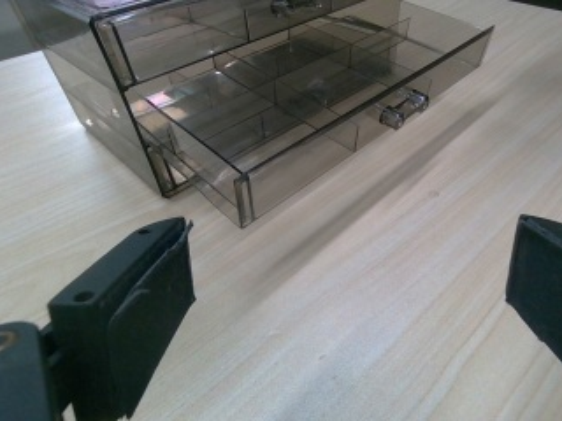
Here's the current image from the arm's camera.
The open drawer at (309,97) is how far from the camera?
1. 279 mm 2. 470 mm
1
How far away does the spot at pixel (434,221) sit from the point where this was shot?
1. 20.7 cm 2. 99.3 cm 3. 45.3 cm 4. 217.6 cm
1
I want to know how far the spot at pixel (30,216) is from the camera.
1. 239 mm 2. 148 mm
1
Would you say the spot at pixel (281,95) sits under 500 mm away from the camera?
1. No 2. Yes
2
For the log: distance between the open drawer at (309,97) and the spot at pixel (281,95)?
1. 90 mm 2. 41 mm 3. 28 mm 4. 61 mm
3
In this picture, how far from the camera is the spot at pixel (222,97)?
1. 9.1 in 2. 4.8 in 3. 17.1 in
1
